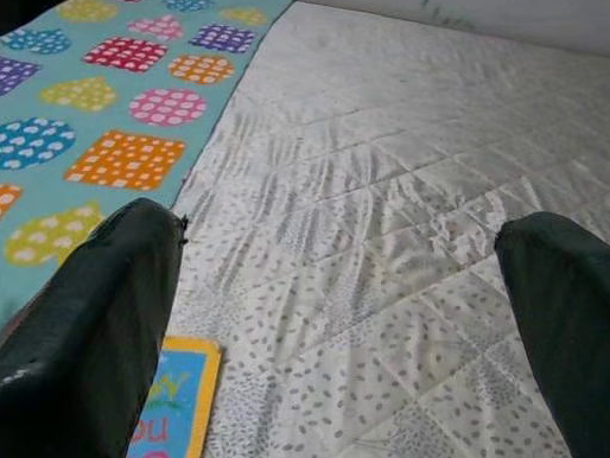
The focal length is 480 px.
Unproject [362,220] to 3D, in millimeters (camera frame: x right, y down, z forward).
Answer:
(76, -12, 649)

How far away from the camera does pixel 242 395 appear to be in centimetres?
44.4

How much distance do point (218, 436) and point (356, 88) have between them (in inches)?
28.55

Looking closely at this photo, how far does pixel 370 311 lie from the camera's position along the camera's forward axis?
535 millimetres

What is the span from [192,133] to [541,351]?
73.0 cm

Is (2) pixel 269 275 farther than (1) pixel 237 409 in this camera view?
Yes

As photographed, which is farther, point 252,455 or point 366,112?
point 366,112

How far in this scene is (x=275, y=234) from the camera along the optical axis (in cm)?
60.9

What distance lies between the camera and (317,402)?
44.8 centimetres

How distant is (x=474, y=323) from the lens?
540 mm

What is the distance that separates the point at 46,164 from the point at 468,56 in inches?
38.30

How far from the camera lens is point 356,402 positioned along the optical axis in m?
0.452

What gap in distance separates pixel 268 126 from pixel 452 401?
1.689 ft

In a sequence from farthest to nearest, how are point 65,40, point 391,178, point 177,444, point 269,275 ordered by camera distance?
point 65,40
point 391,178
point 269,275
point 177,444

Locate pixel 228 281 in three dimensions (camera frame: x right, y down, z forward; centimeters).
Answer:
(-8.5, 5.8, 54.2)

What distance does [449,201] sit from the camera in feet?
2.323

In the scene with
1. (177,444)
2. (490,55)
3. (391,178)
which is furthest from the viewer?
(490,55)

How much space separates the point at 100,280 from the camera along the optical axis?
0.219ft

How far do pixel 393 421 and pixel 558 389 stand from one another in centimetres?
38.9

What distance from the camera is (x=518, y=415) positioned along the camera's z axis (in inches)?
18.22

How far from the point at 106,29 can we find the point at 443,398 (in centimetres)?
96.0

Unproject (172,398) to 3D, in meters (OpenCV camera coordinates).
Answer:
(-0.115, 0.147, 0.429)
